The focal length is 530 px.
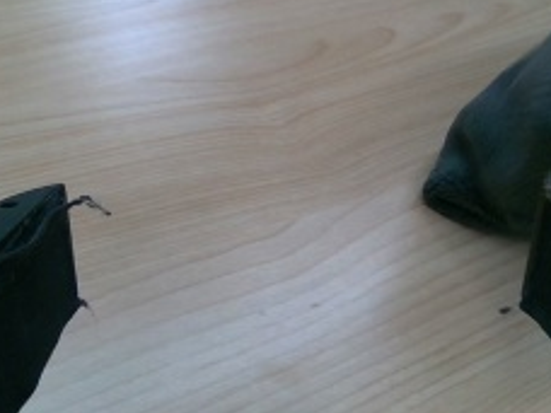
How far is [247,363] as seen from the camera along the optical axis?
0.176 meters

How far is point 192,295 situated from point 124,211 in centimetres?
4.4

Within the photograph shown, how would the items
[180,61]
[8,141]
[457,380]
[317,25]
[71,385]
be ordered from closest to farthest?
1. [71,385]
2. [457,380]
3. [8,141]
4. [180,61]
5. [317,25]

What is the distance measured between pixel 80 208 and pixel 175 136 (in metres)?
0.052

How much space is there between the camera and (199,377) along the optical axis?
17.0 centimetres

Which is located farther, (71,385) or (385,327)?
(385,327)

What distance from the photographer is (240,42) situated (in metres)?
0.268

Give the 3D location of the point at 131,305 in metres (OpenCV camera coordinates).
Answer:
(-0.050, 0.035, 0.181)

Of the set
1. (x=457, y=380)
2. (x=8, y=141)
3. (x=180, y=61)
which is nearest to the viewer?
(x=457, y=380)

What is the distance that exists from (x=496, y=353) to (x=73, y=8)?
0.253 metres

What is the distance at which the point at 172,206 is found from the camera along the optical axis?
8.11 inches

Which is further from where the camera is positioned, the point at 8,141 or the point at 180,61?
the point at 180,61

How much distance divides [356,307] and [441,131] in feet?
0.344

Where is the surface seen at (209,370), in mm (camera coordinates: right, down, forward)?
(-22, 54, 172)

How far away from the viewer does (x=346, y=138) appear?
241 millimetres

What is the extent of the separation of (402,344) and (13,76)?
20.3 centimetres

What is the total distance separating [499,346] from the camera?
193 millimetres

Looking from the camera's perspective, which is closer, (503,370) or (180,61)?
(503,370)

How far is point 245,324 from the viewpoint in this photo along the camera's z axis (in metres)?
0.183

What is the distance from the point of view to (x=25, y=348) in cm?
7.8

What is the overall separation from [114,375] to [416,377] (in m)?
0.101

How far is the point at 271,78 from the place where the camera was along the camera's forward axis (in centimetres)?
25.6

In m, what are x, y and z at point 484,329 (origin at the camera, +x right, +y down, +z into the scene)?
(0.076, 0.045, 0.196)
